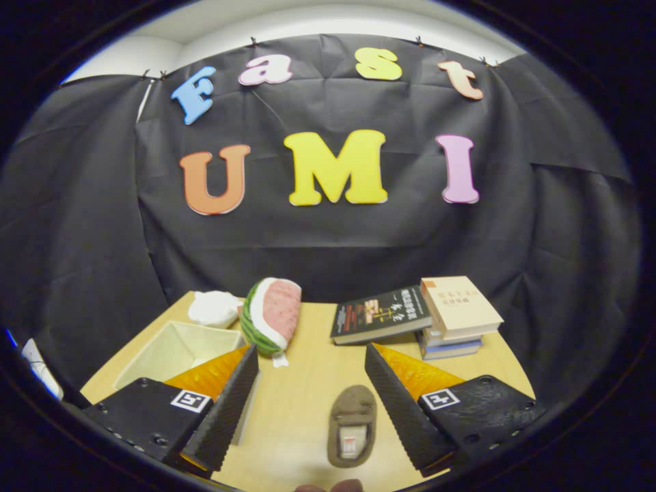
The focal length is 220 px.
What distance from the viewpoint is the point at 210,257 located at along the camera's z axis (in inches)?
34.01

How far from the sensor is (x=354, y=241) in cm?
80.0

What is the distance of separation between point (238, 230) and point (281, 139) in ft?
1.453

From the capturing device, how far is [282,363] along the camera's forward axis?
45.3 cm

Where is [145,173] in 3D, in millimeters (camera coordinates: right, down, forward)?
(-904, -427, 747)

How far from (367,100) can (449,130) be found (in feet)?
1.119

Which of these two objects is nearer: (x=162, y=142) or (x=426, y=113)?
(x=426, y=113)

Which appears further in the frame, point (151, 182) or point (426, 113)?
point (151, 182)

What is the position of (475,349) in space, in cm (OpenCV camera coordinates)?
(38.0, 29.7, 40.2)

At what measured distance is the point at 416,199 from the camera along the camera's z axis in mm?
737

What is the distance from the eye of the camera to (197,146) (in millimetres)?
750

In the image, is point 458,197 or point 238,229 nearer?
point 458,197

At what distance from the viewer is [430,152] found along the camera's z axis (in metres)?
0.682

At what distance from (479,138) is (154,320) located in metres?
1.840

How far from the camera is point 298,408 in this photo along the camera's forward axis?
12.37 inches

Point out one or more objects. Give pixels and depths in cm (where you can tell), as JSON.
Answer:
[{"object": "storage box", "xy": [178, 347], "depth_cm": 38.6}, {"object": "wooden table", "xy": [305, 383], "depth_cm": 39.3}, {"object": "small brown shoe", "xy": [352, 425]}, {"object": "watermelon slice toy", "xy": [272, 313], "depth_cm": 50.5}, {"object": "white cloth", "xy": [214, 307], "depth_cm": 55.5}]

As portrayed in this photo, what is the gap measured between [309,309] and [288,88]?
0.980m

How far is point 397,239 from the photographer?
2.569ft
